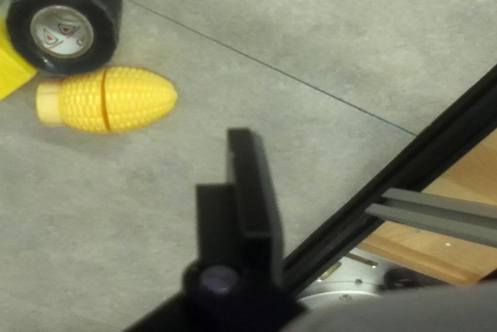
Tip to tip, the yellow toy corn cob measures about 8 cm.
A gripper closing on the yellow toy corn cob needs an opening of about 4 cm.
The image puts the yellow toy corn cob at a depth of 37 cm.
